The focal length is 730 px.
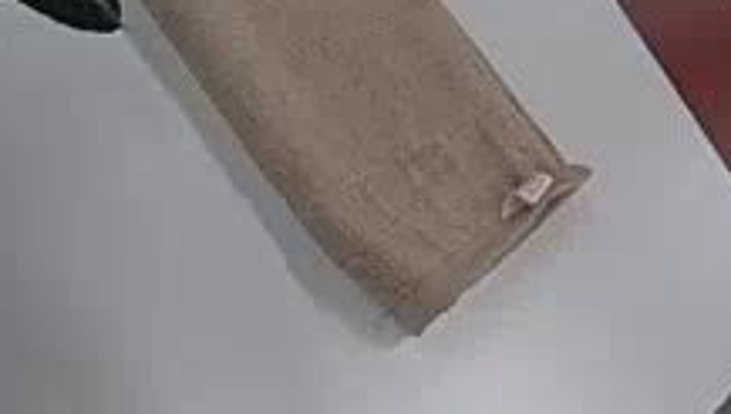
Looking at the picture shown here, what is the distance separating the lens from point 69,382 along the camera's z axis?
0.25m

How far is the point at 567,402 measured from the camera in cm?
34.3

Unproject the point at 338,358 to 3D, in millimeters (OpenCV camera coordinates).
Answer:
(-10, 61, 297)

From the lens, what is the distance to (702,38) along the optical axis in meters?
2.33

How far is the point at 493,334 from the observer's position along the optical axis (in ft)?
1.11

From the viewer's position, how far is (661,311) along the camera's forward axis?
0.40 m

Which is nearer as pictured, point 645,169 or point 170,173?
point 170,173

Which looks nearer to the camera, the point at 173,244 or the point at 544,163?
the point at 173,244

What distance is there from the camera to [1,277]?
0.25 m

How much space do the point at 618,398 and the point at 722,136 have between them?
6.671ft

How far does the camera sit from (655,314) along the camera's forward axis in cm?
40.0

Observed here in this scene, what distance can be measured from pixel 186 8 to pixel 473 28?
17.7 cm

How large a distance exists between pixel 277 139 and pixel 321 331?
8.4 centimetres

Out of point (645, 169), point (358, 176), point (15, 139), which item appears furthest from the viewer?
point (645, 169)

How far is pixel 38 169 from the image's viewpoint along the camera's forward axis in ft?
0.90

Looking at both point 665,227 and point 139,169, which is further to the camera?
point 665,227

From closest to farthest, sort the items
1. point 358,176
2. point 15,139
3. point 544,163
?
point 15,139, point 358,176, point 544,163

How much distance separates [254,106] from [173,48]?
0.04 m

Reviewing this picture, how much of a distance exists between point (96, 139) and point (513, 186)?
201mm

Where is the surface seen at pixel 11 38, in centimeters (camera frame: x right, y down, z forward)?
(-13.5, -6.4, 29.0)

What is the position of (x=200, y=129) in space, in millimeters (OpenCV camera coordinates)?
(-68, -32, 313)

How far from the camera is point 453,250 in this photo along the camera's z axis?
32.8cm

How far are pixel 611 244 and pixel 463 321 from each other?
4.88 inches
